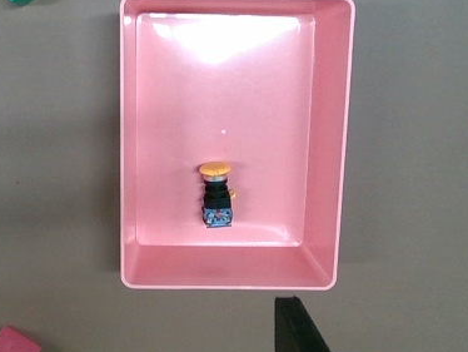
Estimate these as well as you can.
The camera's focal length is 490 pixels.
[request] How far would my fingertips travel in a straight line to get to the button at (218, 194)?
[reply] 0.438 meters.
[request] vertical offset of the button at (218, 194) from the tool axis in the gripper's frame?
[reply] 0.071 meters down.
